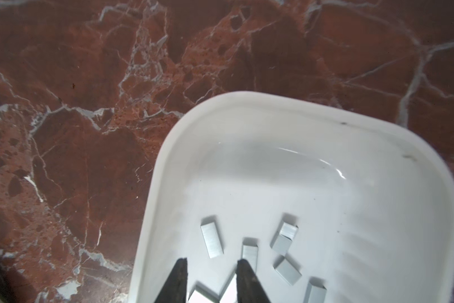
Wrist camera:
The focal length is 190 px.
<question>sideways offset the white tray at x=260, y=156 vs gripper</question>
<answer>right by 4 centimetres</answer>
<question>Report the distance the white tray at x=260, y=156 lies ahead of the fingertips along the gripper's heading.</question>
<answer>about 8 centimetres</answer>
